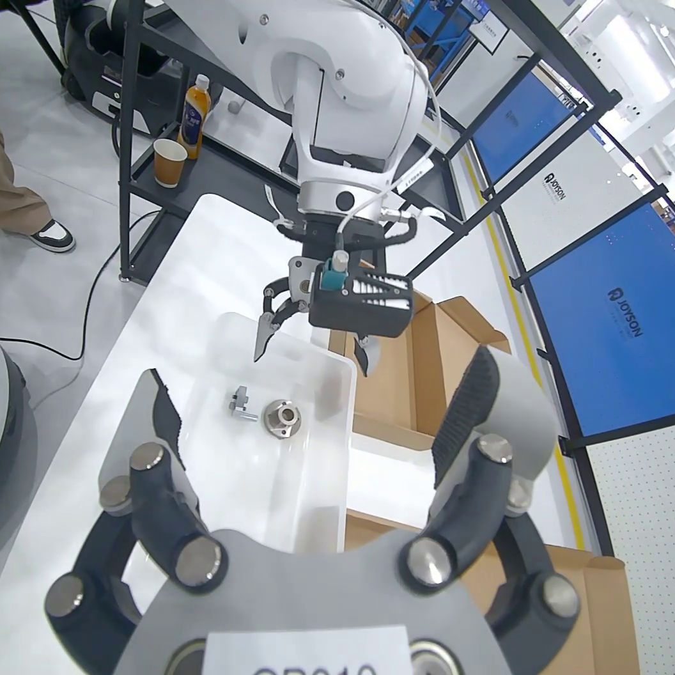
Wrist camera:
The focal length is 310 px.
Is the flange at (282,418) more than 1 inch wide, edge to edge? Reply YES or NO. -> YES.
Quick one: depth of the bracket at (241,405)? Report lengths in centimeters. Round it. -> About 40 centimeters.
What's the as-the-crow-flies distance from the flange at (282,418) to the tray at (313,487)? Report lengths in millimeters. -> approx 94 millimeters
